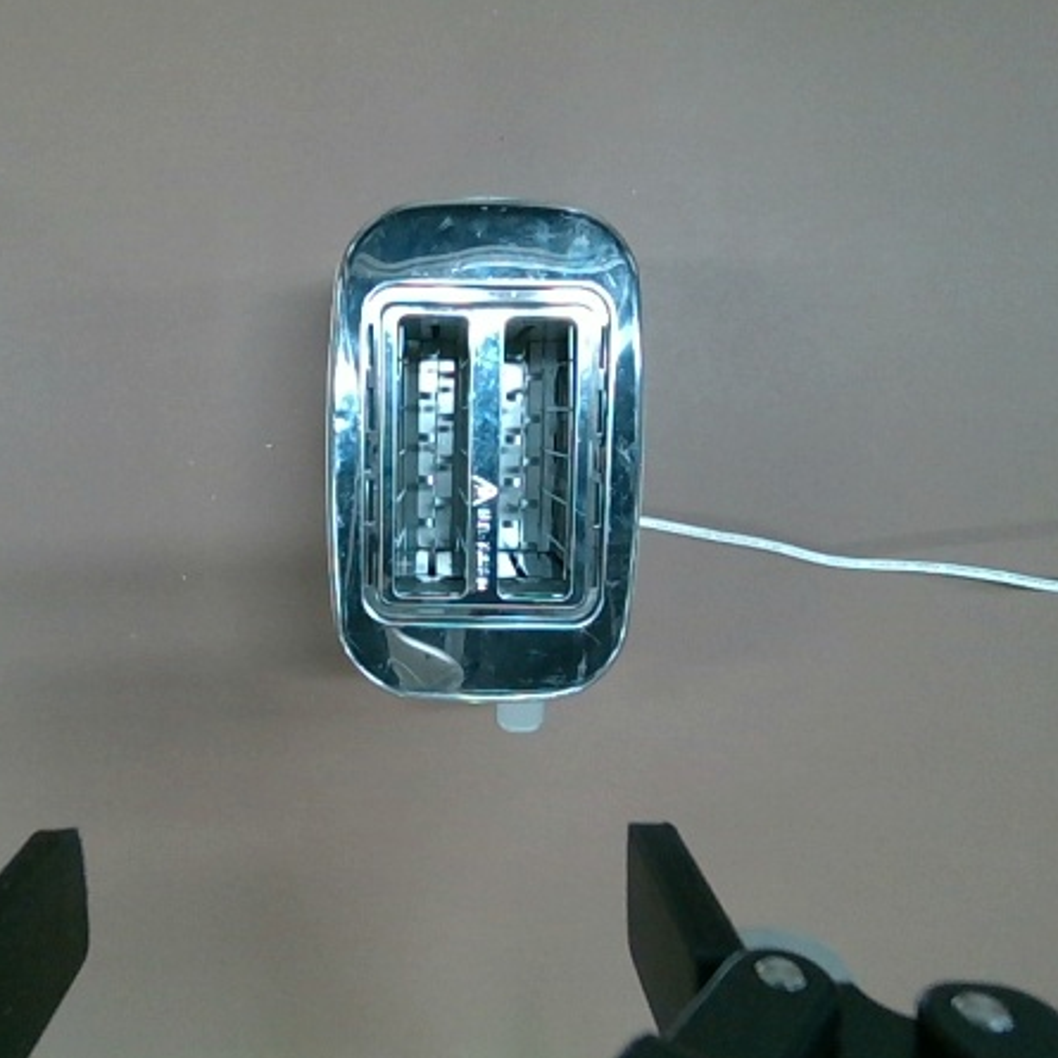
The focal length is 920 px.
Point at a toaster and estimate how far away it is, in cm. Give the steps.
Location: (486, 471)
Edge pixels: (485, 203), (485, 702)
Size in the image = 702 - 203 = 499 px
True size ≈ 24.6 cm
Distance = focal length · true size / size in the image = 920 · 24.6 / 499 = 45.4 cm
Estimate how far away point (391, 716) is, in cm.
65.0
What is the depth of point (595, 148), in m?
0.608
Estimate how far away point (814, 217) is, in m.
0.608
